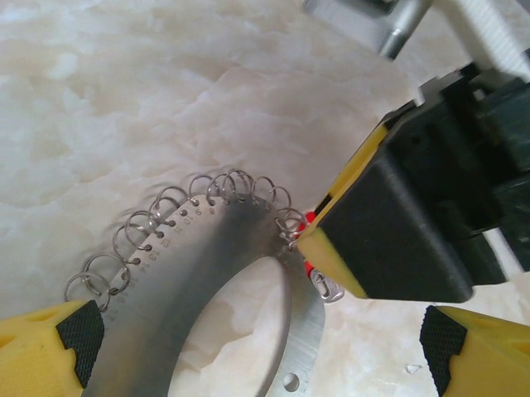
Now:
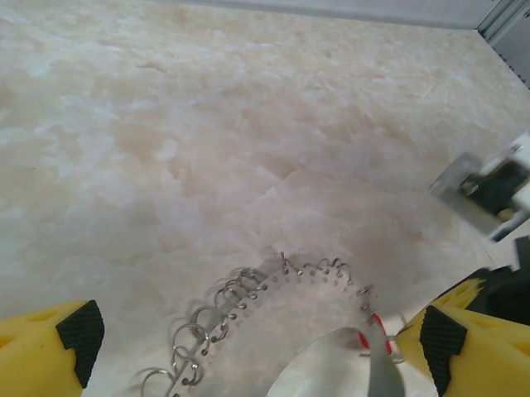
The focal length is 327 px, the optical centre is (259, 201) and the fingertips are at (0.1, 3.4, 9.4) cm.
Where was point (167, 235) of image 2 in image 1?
[83, 163]
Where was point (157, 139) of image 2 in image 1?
[48, 54]
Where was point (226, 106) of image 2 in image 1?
[130, 6]
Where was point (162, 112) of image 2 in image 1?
[48, 21]
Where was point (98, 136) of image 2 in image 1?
out of view
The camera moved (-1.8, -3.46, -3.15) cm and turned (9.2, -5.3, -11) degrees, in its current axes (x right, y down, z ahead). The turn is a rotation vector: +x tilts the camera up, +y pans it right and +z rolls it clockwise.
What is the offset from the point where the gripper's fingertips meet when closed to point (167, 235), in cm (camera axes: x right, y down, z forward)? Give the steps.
Match in image 1: (83, 163)
Lens distortion: small
With the camera's turn undone = (83, 163) rotated by (-9.2, 5.3, 11) degrees = (127, 188)
Disparity in y = 188 − 235 = -47 px
Pixels from centre = 188 − 201 = -13 px
Depth = (focal length × move down − pixels from centre × move ahead) ÷ disparity = (327 × (-3.46) − (-13) × (-3.15)) ÷ (-47) = (-1131.42 − 40.95) ÷ (-47) = -1172.37 ÷ (-47) = 24.9 cm
Right of the camera = (x − centre x) × depth ÷ focal length = (167 − 259) × 24.9 ÷ 327 = -7.0 cm
Down from the camera = (y − centre y) × depth ÷ focal length = (235 − 201) × 24.9 ÷ 327 = 2.6 cm
Offset = (right, down, depth) − fingertips = (-7.0, 2.6, 24.9) − (0.1, 3.4, 9.4) = (-7.1, -0.8, 15.5) cm
Between the fingers? no
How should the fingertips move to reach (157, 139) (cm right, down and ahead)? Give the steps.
Match in image 1: (48, 54)
Lens distortion: small
With the camera's turn undone = (48, 54) rotated by (-9.2, 5.3, 11) degrees = (123, 88)
Disparity in y = 88 − 139 = -51 px
Pixels from centre = 88 − 201 = -113 px
Depth = (focal length × move down − pixels from centre × move ahead) ÷ disparity = (327 × (-3.46) − (-113) × (-3.15)) ÷ (-51) = (-1131.42 − 355.95) ÷ (-51) = -1487.37 ÷ (-51) = 29.2 cm
Right of the camera = (x − centre x) × depth ÷ focal length = (157 − 259) × 29.2 ÷ 327 = -9.1 cm
Down from the camera = (y − centre y) × depth ÷ focal length = (139 − 201) × 29.2 ÷ 327 = -5.5 cm
Offset = (right, down, depth) − fingertips = (-9.1, -5.5, 29.2) − (0.1, 3.4, 9.4) = (-9.2, -8.9, 19.8) cm
Between the fingers? no
